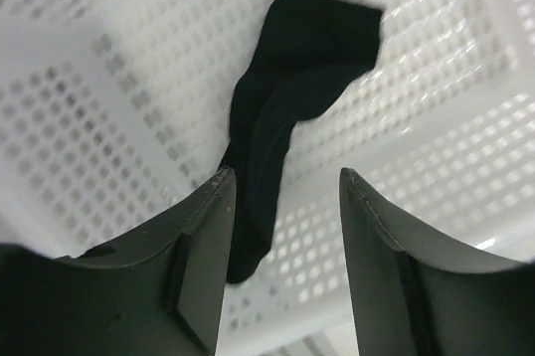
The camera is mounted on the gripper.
How distant is the black sock from the gripper fingertips? Tell me briefly.
My estimate: 0.144 metres.
